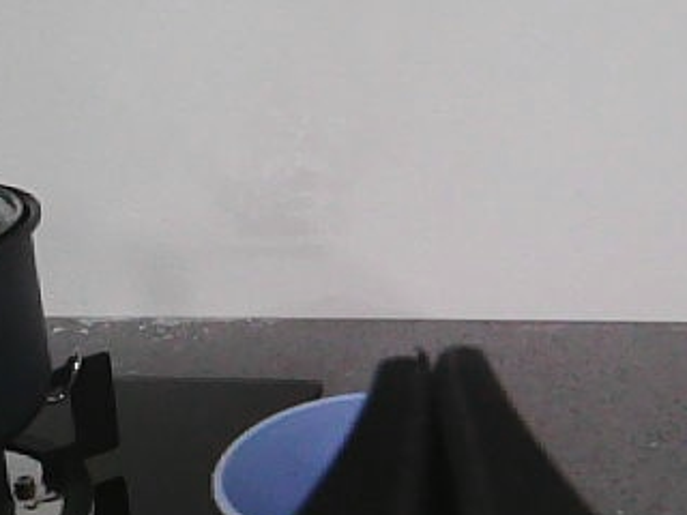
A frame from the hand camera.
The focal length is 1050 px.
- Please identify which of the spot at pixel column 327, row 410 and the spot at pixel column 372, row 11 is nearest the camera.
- the spot at pixel column 327, row 410
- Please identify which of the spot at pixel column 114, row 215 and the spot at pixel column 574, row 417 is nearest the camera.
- the spot at pixel column 574, row 417
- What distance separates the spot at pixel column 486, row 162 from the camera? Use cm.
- roughly 63.4 cm
